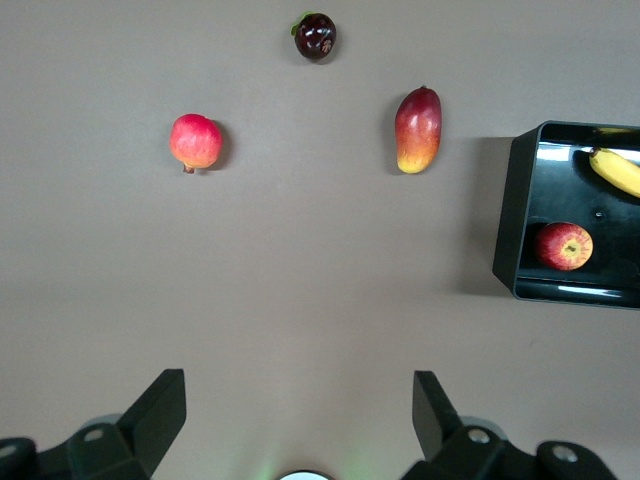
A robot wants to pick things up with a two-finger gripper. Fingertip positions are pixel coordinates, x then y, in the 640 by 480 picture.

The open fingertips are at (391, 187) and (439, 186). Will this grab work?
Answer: No

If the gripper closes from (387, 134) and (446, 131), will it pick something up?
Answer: Yes

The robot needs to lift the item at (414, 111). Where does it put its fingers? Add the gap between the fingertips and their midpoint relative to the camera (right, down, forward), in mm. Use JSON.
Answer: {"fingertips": [[388, 133], [445, 129]], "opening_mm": 85, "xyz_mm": [139, -168, 575]}

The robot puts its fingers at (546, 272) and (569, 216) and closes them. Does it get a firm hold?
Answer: Yes

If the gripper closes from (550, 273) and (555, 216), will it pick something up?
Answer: Yes

